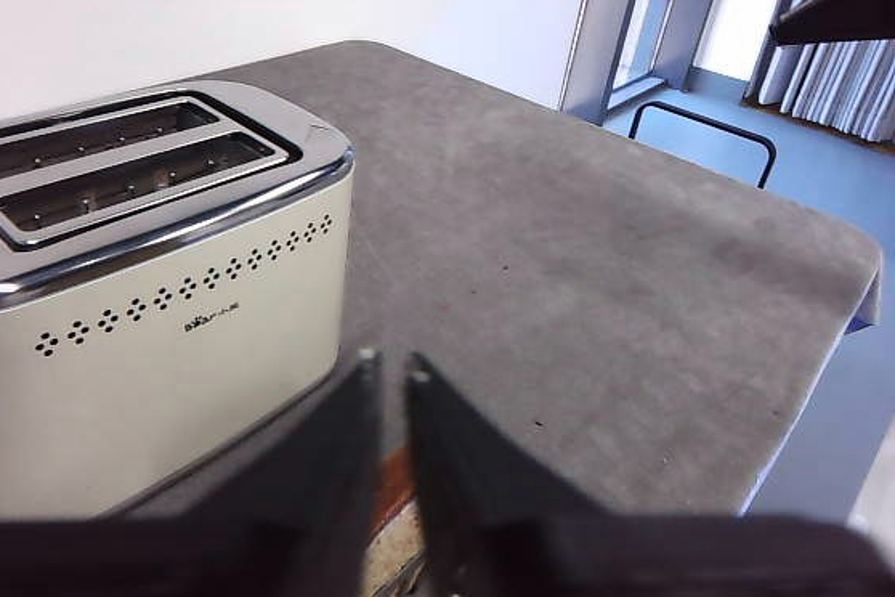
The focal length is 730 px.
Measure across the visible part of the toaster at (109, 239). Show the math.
Real size ≈ 21.9 cm
Edge pixels: (78, 106), (166, 479)
Apparent size = sqrt((166 - 78)^2 + (479 - 106)^2) = 383 px
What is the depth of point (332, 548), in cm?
8.2
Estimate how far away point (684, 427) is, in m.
0.509
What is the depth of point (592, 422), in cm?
50.5
